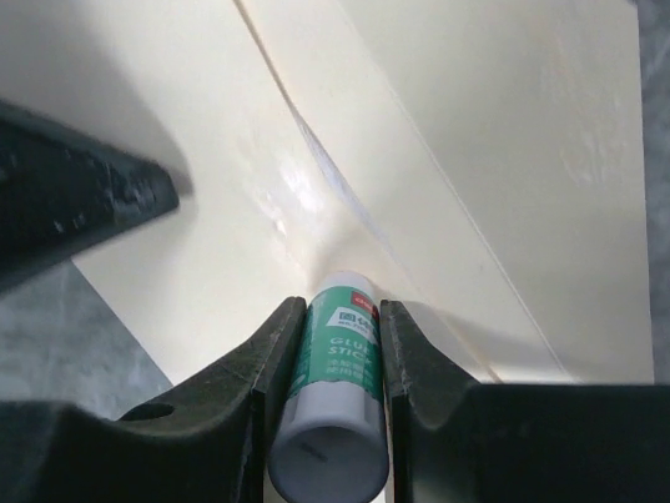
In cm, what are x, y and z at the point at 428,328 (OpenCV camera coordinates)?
(2.9, 2.3, 16.4)

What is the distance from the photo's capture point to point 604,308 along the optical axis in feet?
0.503

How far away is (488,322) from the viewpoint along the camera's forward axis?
0.160 m

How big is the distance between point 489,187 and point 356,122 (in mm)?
41

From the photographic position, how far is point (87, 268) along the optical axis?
17.4 centimetres

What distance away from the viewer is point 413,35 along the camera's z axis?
0.138 m

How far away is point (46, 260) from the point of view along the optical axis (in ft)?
0.436

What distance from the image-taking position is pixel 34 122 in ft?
0.425

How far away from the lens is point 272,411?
9.4cm

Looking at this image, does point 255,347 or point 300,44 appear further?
point 300,44

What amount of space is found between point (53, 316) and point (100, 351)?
0.74 inches

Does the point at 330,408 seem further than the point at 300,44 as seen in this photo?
No

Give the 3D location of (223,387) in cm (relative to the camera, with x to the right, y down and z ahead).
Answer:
(-1.7, 2.1, 8.7)

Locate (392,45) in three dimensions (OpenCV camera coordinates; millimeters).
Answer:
(15, -54, 139)

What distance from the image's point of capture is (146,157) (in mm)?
159

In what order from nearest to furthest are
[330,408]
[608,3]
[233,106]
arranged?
1. [330,408]
2. [608,3]
3. [233,106]

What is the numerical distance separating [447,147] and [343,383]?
0.250ft

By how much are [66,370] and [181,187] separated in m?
0.080

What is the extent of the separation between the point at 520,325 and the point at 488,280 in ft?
0.058

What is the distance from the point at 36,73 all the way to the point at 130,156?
4.2 cm

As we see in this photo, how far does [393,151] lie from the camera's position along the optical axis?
0.148 metres

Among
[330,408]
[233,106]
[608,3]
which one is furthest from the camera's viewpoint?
[233,106]

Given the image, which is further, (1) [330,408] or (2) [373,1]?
(2) [373,1]
